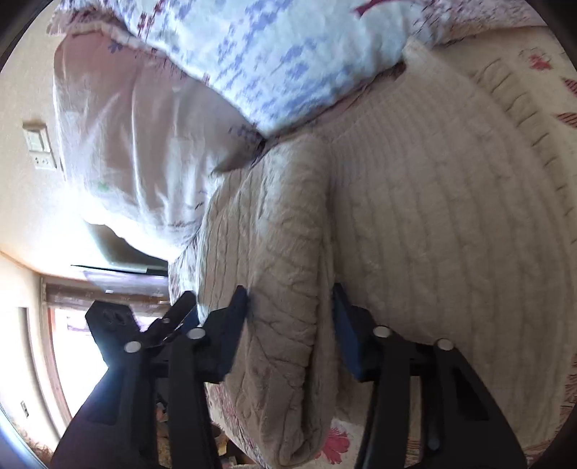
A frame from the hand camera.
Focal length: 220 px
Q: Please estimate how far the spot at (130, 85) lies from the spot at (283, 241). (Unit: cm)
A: Just about 22.7cm.
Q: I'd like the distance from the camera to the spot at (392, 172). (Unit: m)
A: It's 0.112m away.
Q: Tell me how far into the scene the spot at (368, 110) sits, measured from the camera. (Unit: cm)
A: The camera is 13.0cm from the spot at (368, 110).
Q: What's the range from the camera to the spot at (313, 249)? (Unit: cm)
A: Close to 11.3cm.
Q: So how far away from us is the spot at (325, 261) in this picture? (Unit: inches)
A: Approximately 4.6in.
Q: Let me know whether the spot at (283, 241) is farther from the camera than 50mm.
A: Yes
